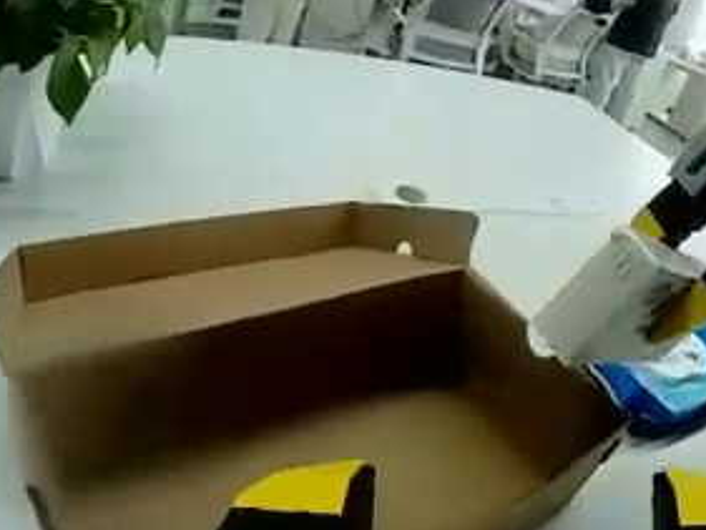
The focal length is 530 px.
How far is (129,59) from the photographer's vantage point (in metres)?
0.785

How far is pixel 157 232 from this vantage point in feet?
1.253

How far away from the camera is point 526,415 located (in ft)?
1.059

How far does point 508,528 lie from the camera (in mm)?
243

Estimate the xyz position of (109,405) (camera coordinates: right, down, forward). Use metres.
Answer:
(-0.135, 0.074, 0.256)

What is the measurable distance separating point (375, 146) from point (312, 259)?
1.002ft

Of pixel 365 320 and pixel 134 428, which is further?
pixel 365 320

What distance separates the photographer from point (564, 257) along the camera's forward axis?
555 millimetres

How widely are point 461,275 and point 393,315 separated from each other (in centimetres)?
5.4

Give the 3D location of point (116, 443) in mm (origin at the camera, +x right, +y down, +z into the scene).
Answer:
(-142, 101, 273)

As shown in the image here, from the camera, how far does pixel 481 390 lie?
0.354 meters

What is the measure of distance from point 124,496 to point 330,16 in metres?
2.839

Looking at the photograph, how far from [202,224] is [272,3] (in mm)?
2403

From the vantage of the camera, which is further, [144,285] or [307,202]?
[307,202]

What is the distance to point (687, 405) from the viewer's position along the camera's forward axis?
1.135 feet

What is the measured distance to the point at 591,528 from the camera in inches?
11.41

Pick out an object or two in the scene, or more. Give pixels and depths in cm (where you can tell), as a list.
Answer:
- open brown cardboard shoe box (265, 378): 31.0 cm
- potted green plant (1, 26)
- small white printed carton (611, 297): 20.6 cm

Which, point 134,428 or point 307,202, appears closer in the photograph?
point 134,428
